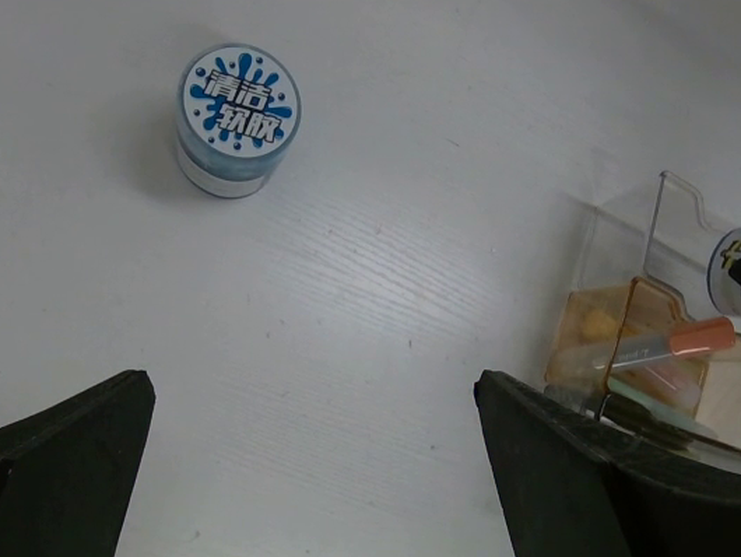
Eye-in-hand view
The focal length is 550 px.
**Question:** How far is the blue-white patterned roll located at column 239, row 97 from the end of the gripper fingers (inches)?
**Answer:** About 7.5 inches

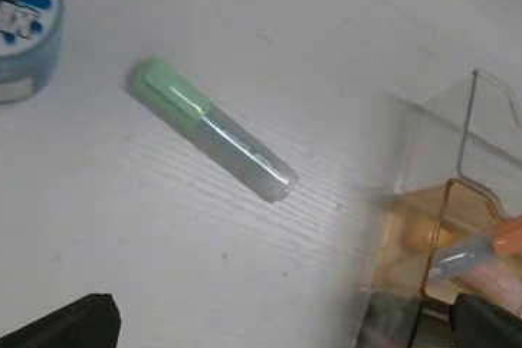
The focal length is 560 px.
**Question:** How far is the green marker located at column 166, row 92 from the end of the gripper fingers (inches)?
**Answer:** About 8.6 inches

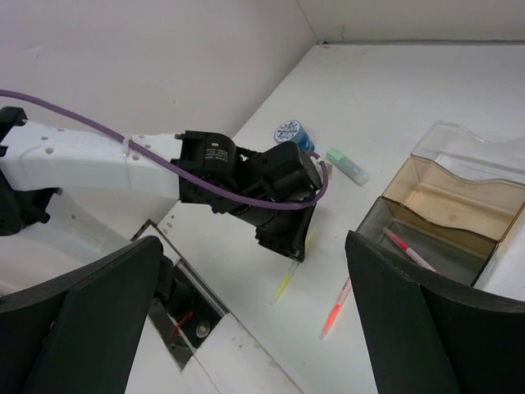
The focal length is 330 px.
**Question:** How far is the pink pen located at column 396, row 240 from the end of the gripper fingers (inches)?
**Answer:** About 15.5 inches

